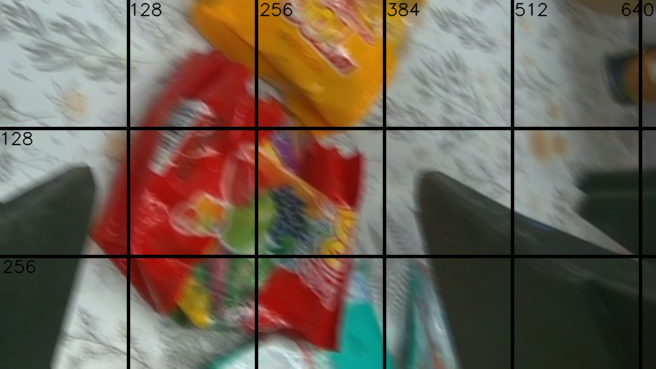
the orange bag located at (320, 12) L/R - right
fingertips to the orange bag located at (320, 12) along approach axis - 20 centimetres
